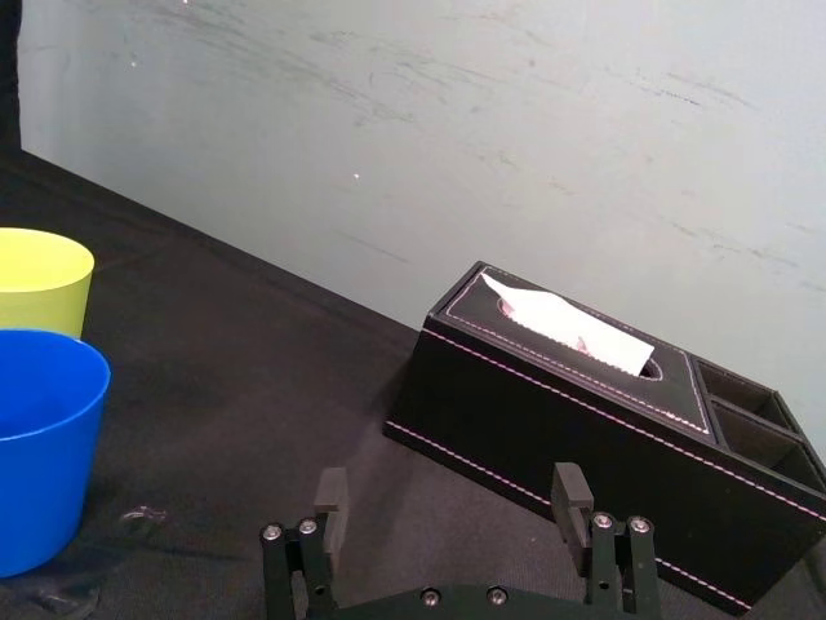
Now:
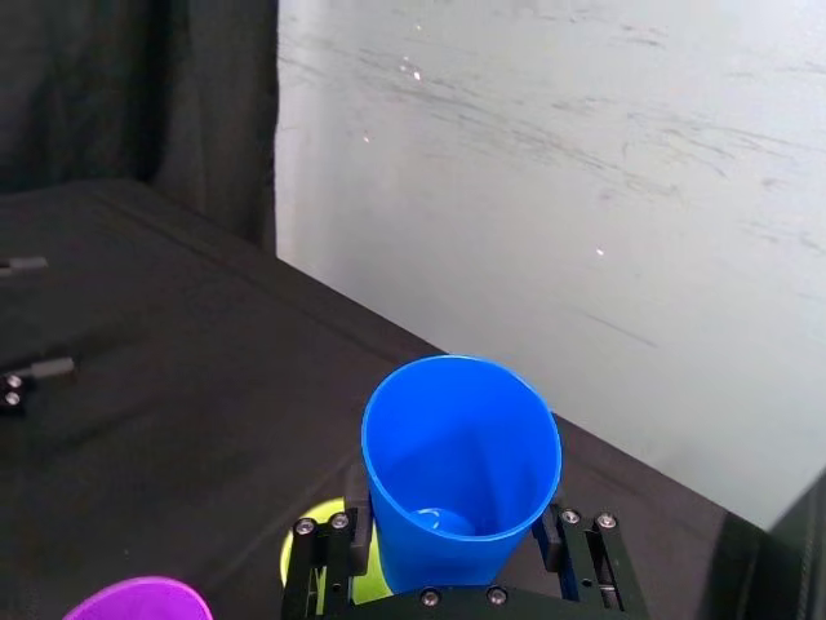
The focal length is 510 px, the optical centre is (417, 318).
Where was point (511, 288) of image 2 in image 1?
[282, 216]
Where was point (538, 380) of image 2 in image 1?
hidden
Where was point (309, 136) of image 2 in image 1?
[68, 56]
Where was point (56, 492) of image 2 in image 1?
out of view
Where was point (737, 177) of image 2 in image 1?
[454, 105]
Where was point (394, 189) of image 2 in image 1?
[165, 117]
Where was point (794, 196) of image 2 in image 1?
[493, 121]
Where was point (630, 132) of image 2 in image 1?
[374, 64]
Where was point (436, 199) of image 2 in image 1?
[208, 128]
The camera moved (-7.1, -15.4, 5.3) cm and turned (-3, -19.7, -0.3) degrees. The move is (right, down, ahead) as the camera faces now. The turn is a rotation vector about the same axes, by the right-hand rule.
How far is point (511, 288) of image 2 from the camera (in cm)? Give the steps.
In image 1: (282, 216)
Lens distortion: small
Corrected for the turn = (282, 216) rotated by (3, 19.7, 0.3) degrees = (461, 191)
Disparity in y = 191 - 288 = -97 px
Pixels from centre = 191 - 318 = -127 px
Depth = (focal length * move down - pixels from centre * move ahead) / disparity = (510 * (-15.4) - (-127) * 5.3) / (-97) = (-7854 - (-673.1)) / (-97) = -7180.9 / (-97) = 74.0 cm
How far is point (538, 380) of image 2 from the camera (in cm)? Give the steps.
In image 1: hidden, so can't triangulate
Depth by eye ~ 77.6 cm
